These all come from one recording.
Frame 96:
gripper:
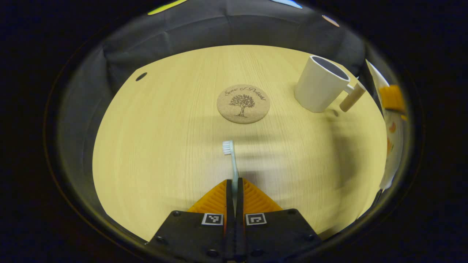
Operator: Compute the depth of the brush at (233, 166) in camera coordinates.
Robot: 0.146 m.
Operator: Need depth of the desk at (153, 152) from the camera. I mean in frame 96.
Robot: 0.160 m.
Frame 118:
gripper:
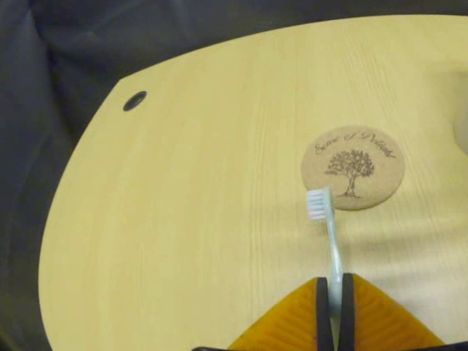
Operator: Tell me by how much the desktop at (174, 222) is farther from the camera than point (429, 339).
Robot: 0.222 m.
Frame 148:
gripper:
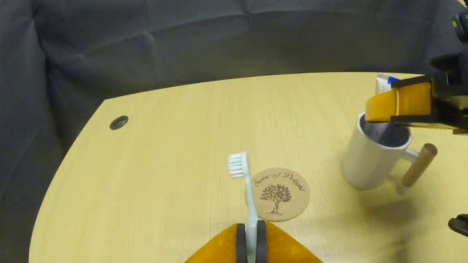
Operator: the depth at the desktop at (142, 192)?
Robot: 0.330 m.
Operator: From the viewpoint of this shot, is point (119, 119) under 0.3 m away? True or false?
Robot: False.
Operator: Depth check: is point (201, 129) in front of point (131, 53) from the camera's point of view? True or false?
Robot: True.
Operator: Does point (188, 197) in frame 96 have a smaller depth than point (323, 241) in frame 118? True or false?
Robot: True.
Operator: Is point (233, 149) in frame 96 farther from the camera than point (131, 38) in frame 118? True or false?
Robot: False.
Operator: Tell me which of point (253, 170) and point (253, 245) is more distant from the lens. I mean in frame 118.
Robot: Point (253, 170).
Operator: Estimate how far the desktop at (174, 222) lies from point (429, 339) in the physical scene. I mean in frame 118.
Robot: 0.255 m.
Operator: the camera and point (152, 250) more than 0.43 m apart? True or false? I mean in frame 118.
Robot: False.
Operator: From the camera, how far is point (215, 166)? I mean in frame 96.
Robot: 0.151 m.
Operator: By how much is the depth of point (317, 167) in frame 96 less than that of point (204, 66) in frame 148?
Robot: 0.433 m.
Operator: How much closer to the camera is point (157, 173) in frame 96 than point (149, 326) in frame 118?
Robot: 0.081 m.
